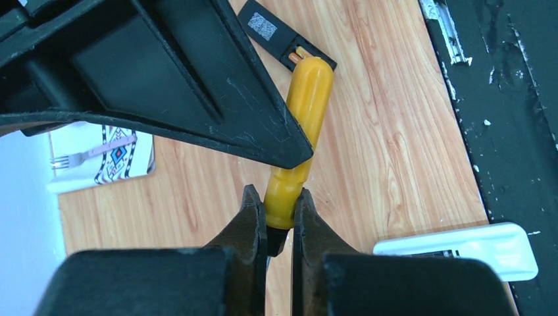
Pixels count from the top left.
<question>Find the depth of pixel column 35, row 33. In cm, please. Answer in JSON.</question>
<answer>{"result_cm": 7.9}</answer>
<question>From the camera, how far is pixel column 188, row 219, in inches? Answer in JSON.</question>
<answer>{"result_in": 16.7}</answer>
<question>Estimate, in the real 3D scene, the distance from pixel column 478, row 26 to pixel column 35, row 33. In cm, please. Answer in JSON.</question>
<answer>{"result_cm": 33.0}</answer>
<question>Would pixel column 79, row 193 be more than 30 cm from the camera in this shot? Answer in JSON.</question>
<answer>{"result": true}</answer>
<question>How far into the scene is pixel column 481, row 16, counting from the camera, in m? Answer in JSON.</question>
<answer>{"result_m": 0.266}</answer>
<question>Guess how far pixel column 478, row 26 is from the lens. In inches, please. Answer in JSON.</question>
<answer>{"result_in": 10.6}</answer>
